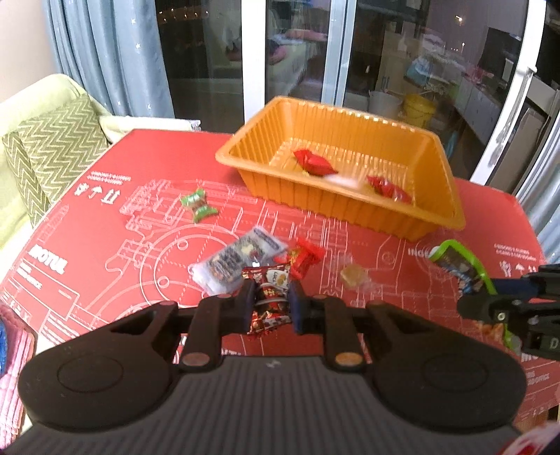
<question>Pixel [420, 175] — depth in millimeters?</question>
<answer>~340 millimetres</answer>
<question>distance the red candy seen at [305, 257] and the zigzag cushion seen at [53, 154]
(Unit: millimeters)</question>
<answer>~909 millimetres</answer>
<question>distance from camera to pixel [90, 223] in millimeters?</question>
<answer>~280 millimetres</answer>
<question>Check which of the orange tray seen at [336, 205] and the zigzag cushion seen at [53, 154] is farther from the camera.</question>
<answer>the zigzag cushion</answer>
<question>How far is pixel [313, 22] to the orange tray seen at [336, 205] in millimeters?</question>
<answer>~870 millimetres</answer>
